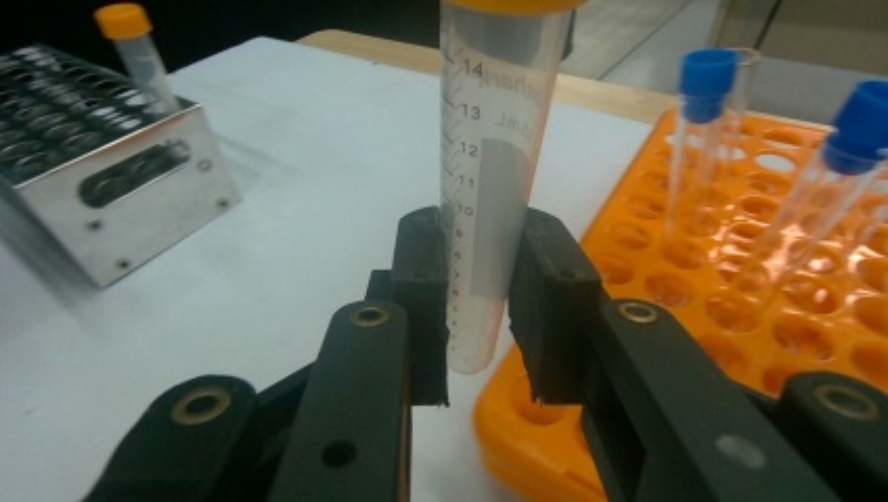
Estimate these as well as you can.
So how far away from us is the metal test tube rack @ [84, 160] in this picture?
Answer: About 0.237 m
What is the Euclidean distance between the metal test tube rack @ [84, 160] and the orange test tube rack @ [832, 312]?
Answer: About 0.344 m
